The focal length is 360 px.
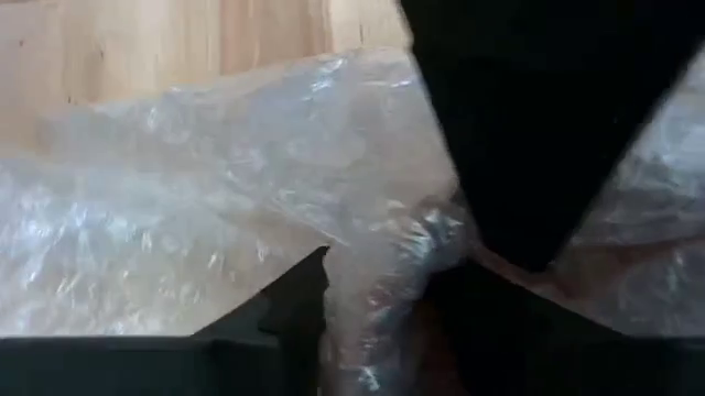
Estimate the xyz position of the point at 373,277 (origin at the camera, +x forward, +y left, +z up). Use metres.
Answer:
(0.089, -0.005, -0.019)

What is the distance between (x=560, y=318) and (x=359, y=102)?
8.1 cm

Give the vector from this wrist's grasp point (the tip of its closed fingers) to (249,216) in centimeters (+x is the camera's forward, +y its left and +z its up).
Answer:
(0.5, 4.4, 1.4)

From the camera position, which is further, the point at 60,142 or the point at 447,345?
the point at 60,142

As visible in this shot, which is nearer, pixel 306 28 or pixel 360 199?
pixel 360 199

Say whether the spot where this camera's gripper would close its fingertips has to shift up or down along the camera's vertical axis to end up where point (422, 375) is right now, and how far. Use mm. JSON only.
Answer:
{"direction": "down", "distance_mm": 27}

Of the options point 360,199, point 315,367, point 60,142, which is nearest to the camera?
point 315,367

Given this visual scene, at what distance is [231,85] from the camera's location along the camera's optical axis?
12.7 centimetres

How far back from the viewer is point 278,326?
0.06 m

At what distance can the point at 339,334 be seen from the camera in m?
0.09

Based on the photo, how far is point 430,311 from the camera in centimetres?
9.4

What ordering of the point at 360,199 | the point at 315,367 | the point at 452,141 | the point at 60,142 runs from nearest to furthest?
1. the point at 452,141
2. the point at 315,367
3. the point at 360,199
4. the point at 60,142

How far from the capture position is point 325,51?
146mm

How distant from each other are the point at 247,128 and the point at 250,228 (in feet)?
0.11

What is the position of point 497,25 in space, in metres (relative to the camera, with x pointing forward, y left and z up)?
(0.042, -0.017, 0.021)

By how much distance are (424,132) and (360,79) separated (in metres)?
0.03

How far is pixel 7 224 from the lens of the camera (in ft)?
0.41

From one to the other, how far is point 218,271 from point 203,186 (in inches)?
1.15

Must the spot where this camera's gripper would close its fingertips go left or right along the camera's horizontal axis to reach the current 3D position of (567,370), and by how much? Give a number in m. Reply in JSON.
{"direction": "right", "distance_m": 0.021}

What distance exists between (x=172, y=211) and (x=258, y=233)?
3.2 centimetres

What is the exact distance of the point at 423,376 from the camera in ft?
0.31

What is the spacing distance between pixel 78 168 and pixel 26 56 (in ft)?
0.22

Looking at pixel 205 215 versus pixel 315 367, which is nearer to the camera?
pixel 315 367

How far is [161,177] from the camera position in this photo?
0.401ft

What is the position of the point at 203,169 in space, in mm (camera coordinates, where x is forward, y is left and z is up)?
(121, 52, 11)

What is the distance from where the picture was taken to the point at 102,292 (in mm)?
116

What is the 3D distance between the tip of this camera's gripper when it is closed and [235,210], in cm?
5.2
